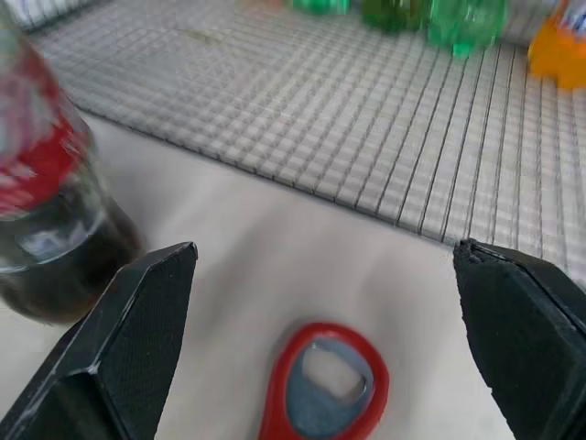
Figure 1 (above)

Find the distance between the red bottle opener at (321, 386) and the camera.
141 millimeters

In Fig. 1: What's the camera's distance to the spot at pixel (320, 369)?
146 millimeters

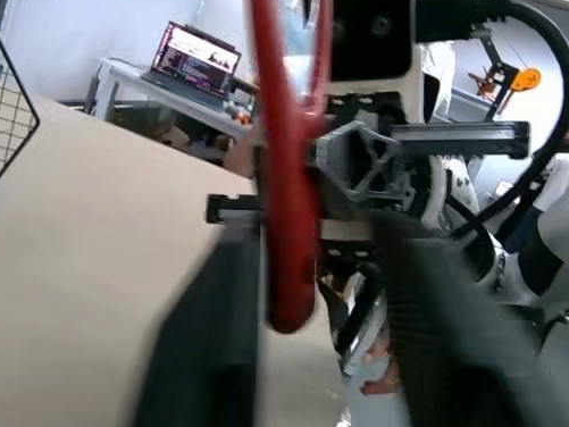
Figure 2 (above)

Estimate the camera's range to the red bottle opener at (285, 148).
87 millimeters

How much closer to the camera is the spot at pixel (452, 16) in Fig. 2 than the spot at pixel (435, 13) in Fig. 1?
147 millimeters

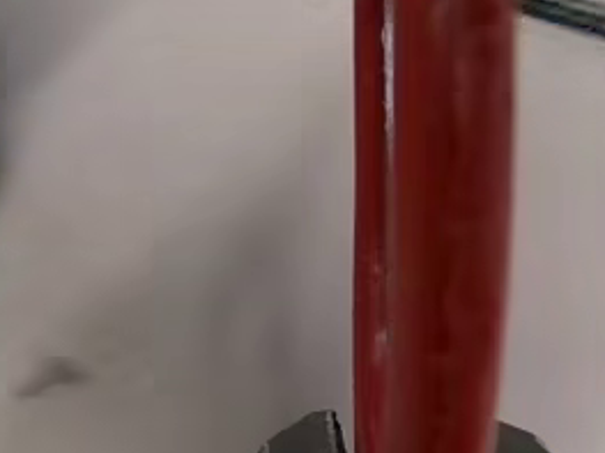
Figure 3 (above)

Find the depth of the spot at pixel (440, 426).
53 millimeters

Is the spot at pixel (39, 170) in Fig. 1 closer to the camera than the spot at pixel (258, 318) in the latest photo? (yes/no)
yes

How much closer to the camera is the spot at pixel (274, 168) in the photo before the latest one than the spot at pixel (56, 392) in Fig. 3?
43 millimeters

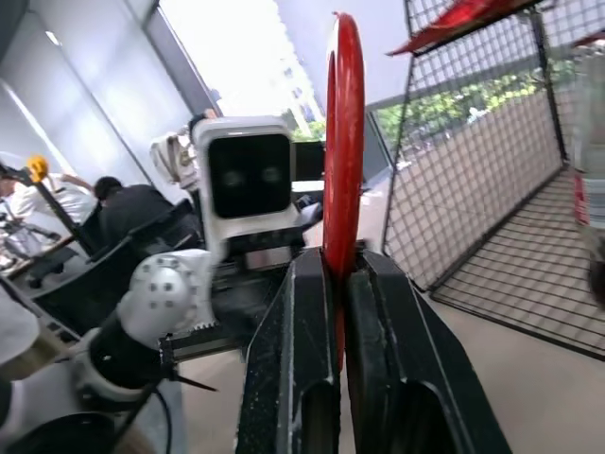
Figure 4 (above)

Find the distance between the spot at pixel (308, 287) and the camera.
71 millimeters

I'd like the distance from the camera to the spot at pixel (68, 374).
291 millimeters

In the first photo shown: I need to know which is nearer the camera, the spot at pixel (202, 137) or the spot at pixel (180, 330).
the spot at pixel (180, 330)

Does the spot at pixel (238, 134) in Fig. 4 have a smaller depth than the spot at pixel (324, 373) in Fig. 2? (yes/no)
yes

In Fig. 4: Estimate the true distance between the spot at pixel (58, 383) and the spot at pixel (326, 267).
302 millimeters

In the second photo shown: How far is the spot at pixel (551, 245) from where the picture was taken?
298 millimeters

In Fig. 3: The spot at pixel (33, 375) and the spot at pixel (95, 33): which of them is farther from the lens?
the spot at pixel (95, 33)

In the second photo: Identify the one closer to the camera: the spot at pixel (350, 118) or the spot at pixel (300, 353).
the spot at pixel (350, 118)

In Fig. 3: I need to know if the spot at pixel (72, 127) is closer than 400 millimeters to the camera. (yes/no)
yes

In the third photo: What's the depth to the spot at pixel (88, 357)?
135 millimeters

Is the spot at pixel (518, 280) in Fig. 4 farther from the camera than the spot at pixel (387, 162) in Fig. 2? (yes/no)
yes

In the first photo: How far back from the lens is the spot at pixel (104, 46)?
280 millimeters

